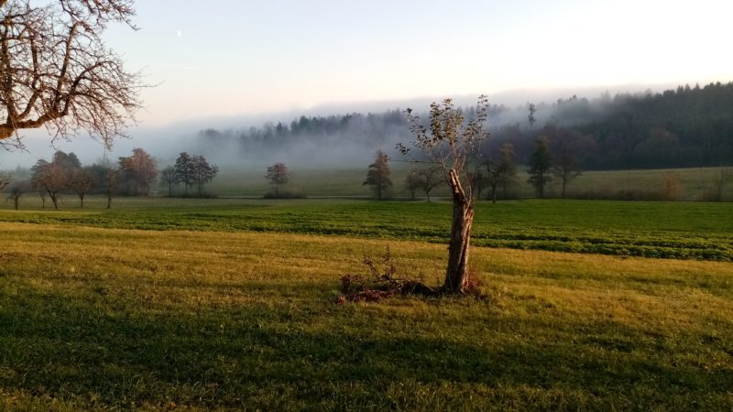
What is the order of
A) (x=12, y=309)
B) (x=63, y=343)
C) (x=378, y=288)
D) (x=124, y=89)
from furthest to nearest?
1. (x=124, y=89)
2. (x=378, y=288)
3. (x=12, y=309)
4. (x=63, y=343)

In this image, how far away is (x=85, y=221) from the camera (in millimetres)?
37094

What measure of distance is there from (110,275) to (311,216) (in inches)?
1353

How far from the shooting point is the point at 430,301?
9.80 meters

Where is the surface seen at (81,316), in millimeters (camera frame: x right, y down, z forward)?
(-4936, 1910, 8227)

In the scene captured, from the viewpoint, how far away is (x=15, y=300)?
356 inches

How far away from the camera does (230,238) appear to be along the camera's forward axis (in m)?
23.9

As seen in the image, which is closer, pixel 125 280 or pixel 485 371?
pixel 485 371

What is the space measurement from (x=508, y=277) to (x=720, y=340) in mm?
6407

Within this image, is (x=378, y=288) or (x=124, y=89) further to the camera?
(x=124, y=89)

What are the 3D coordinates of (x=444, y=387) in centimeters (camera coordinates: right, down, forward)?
(97, 226, 591)

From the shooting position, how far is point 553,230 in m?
37.2

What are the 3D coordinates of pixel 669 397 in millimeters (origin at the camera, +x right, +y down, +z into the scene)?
(3715, 2355, 5836)

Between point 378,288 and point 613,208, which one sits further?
point 613,208

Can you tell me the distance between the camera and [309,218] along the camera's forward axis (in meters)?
43.4

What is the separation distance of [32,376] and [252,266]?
8244 mm

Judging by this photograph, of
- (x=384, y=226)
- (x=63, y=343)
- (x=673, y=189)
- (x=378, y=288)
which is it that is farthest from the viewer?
(x=673, y=189)

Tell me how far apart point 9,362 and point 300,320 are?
408cm

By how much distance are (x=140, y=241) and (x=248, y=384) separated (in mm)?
17214

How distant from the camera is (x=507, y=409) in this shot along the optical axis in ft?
17.7

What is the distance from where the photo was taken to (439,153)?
1105 centimetres

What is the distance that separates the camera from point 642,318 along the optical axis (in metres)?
9.48

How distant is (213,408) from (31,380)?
2.53 meters
